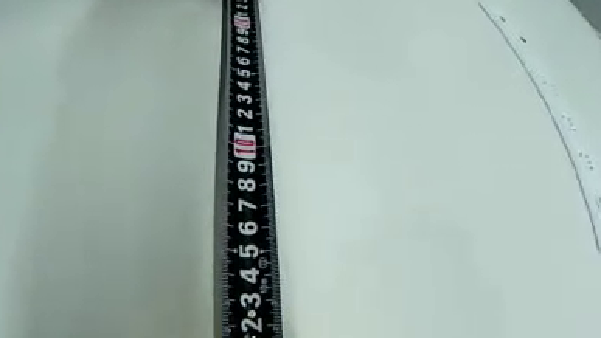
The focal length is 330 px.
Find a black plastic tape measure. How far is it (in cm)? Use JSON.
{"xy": [250, 332], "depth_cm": 11.6}
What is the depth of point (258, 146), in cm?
15.4
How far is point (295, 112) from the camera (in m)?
0.178
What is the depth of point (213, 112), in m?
0.173
